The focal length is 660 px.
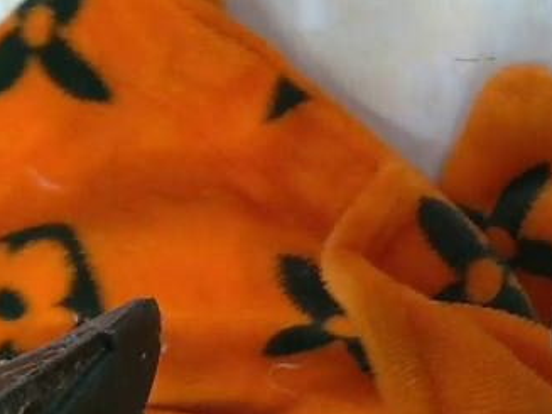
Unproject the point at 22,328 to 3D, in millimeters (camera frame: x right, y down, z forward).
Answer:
(-75, 37, 211)

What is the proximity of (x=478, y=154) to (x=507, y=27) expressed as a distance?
3.8cm

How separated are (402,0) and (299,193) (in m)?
0.064

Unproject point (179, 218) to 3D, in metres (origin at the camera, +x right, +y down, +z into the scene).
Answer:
(-0.028, 0.004, 0.202)

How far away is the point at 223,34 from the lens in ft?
0.616

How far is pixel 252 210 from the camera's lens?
0.197m

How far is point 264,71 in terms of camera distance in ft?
0.625

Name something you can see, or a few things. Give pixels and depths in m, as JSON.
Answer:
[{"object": "pillowcase", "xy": [223, 196], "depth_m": 0.200}]

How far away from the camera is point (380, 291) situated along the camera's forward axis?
16.0 centimetres

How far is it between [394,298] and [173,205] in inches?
3.04

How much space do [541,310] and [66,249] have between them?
13.9cm

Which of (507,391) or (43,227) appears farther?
(43,227)

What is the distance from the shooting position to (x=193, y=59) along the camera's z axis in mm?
191

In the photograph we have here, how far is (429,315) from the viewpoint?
0.507 feet

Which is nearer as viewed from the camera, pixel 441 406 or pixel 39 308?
pixel 441 406

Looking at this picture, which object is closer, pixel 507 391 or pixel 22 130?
pixel 507 391

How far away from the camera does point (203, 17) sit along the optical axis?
0.185m

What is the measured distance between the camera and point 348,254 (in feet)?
0.571
